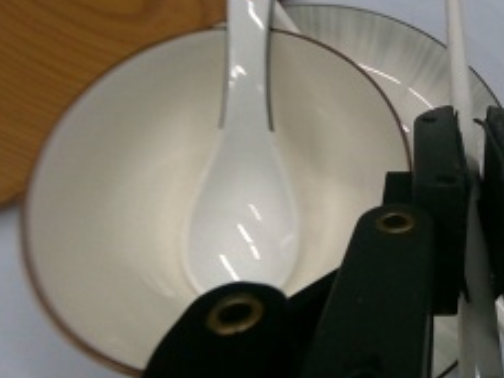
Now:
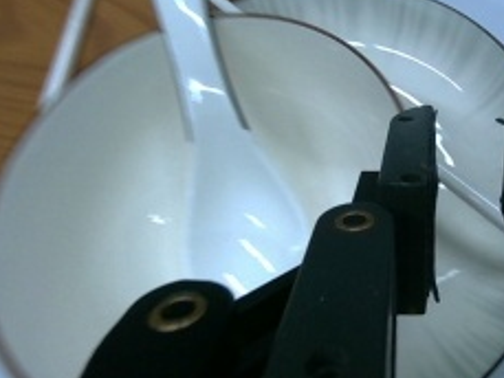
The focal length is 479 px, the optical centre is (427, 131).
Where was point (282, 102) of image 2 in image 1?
[306, 113]
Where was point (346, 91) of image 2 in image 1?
[365, 122]
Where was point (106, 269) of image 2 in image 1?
[119, 219]
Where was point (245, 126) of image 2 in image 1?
[271, 128]
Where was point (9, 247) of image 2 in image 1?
[52, 183]
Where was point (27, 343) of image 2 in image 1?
[48, 269]
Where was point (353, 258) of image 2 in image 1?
on the gripper
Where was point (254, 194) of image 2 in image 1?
[261, 187]
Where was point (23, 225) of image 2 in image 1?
[66, 166]
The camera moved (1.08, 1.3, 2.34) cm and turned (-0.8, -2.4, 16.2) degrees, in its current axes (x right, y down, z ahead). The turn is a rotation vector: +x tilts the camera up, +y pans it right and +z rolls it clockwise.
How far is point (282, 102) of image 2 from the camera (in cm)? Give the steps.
Match in image 1: (306, 113)
Lens distortion: small
Corrected for the turn = (306, 113) rotated by (0.8, 2.4, -16.2) degrees = (326, 138)
Parallax in x = 326 - 282 = 44 px
Pixels from centre = 326 - 427 = -101 px
Depth = (focal length · move right - pixels from centre · move ahead) / parallax = (479 · 1.08 - (-101) · 2.34) / 44 = (517.32 - (-236.34)) / 44 = 753.66 / 44 = 17.1 cm
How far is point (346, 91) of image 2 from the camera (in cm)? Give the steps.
Match in image 1: (365, 122)
Lens distortion: small
Corrected for the turn = (365, 122) rotated by (0.8, 2.4, -16.2) degrees = (384, 130)
Parallax in y = 130 - 91 = 39 px
Pixels from centre = 130 - 131 = -1 px
Depth = (focal length · move down - pixels from centre · move ahead) / parallax = (479 · 1.3 - (-1) · 2.34) / 39 = (622.7 - (-2.34)) / 39 = 625.04 / 39 = 16.0 cm
